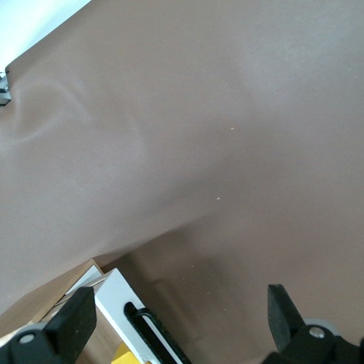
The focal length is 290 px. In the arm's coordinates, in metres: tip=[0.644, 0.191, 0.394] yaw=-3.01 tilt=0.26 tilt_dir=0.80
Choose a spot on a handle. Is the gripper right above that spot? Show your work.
Handle: pixel (156, 337)
Going straight down, the gripper lands at: (238, 156)
Gap right in the picture ≈ -0.119 m
Gap up in the picture ≈ -0.282 m
Picture right, in the arm's axes = (cos(yaw), sin(yaw)) = (cos(-3.01), sin(-3.01)) = (-0.991, -0.131)
Picture up, in the arm's axes = (-sin(yaw), cos(yaw)) = (0.131, -0.991)
Move = gap right * picture right + gap up * picture up = -0.119 * (-0.991, -0.131) + (-0.282) * (0.131, -0.991) = (0.081, 0.295) m
Target = tip + move = (0.644, 0.191) + (0.081, 0.295) = (0.725, 0.486) m
Length of the move = sqrt(0.081^2 + 0.295^2) = 0.306 m
Lined up (within 0.02 m)? 0.306 >= 0.02, so no
